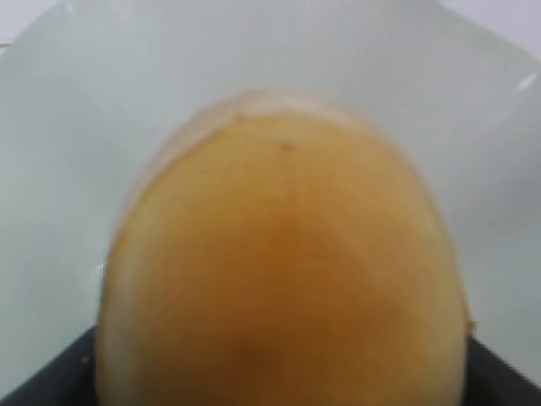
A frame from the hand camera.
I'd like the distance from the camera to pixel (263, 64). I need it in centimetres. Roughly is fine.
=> The camera is 18 cm from pixel (263, 64).
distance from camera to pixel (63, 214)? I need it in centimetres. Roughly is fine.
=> I'd estimate 18 cm.
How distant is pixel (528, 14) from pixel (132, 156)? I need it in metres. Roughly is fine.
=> approx 0.16 m
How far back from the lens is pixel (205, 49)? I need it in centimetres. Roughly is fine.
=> Around 18 cm.
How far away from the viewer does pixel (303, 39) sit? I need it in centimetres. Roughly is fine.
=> 18 cm, roughly.
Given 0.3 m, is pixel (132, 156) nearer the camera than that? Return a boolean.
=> True
